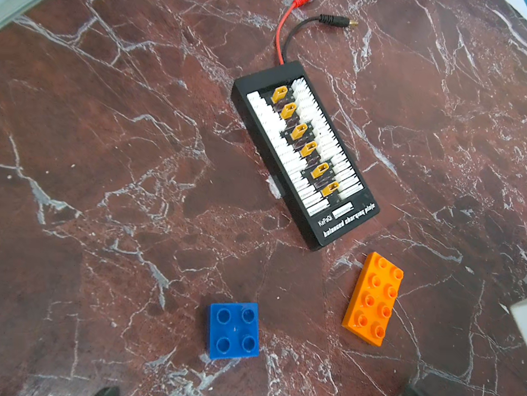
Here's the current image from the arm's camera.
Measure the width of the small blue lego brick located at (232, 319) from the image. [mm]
Approximately 32 millimetres.
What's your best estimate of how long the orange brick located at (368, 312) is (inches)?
2.5 inches, roughly.
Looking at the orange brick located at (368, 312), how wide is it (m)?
Somewhere near 0.036 metres.
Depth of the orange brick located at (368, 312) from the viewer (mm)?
Somewhere near 225 millimetres.
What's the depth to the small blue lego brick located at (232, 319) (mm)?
Approximately 185 millimetres.
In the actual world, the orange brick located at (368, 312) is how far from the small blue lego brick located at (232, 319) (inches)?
About 4.3 inches.
